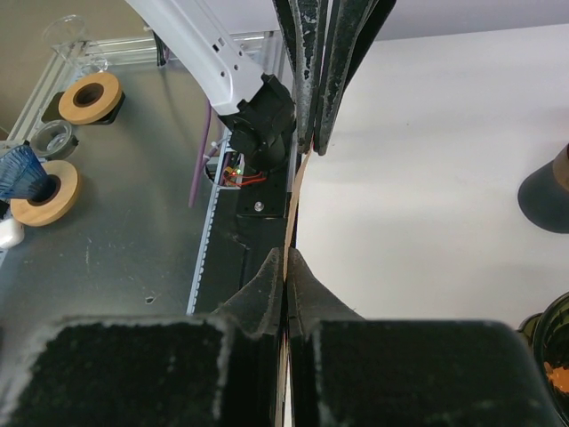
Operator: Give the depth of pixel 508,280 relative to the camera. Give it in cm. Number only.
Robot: 41.3
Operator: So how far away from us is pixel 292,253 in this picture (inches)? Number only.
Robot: 5.3
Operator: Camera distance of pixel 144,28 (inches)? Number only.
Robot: 29.8
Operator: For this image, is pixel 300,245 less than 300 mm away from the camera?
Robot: Nope
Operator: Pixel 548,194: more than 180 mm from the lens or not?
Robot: Yep
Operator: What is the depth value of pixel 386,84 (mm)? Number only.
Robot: 583
